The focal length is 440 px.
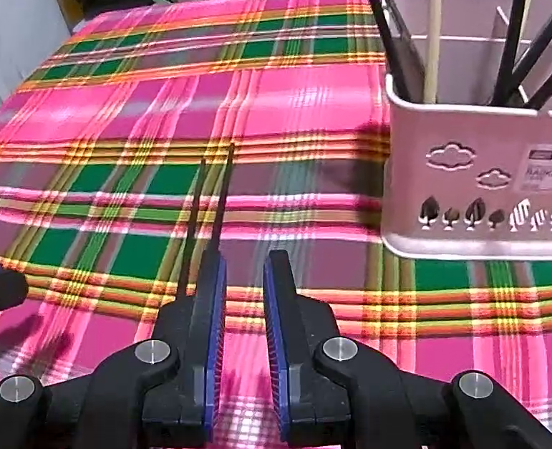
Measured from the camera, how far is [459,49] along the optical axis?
207 mm

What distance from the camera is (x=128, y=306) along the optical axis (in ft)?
0.898

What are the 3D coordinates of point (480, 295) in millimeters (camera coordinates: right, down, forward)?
(121, 45, 240)

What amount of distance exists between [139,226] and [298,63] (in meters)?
0.236

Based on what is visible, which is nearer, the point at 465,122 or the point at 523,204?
the point at 465,122

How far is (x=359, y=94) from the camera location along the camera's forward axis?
0.378 meters

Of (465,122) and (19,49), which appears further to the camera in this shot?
(19,49)

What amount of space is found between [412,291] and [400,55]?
0.133m

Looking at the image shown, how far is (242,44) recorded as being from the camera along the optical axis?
47.2 centimetres

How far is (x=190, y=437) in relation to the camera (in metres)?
0.071

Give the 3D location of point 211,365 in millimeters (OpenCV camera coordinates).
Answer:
(-12, 28, 83)

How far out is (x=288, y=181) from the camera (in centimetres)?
32.5

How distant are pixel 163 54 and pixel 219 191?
259 mm

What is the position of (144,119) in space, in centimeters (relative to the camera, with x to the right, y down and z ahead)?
(-12.5, -9.9, 39.8)

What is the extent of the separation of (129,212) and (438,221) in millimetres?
223

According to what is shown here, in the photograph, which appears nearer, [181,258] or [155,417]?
[155,417]

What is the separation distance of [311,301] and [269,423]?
142 millimetres

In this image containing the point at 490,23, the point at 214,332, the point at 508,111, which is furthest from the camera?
the point at 490,23

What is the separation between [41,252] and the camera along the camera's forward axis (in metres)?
0.313

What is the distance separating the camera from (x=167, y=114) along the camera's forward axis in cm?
39.6

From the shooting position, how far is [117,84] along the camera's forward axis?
46.4 centimetres

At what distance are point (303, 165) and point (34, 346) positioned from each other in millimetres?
237

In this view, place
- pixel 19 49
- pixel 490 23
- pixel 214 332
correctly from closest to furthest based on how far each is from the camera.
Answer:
pixel 214 332 < pixel 490 23 < pixel 19 49
